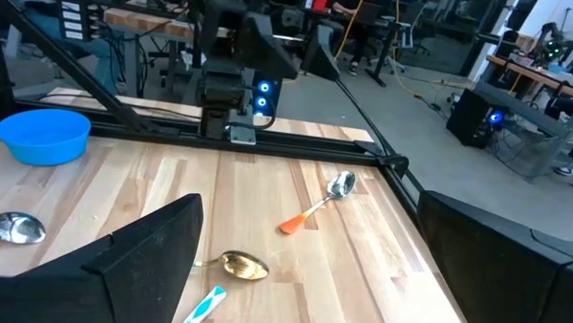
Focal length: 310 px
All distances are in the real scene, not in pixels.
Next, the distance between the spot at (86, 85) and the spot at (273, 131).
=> 0.36 meters
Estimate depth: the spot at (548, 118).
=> 2.83 meters
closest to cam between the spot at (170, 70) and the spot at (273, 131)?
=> The spot at (273, 131)
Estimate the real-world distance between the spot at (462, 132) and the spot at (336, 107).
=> 1.41 meters
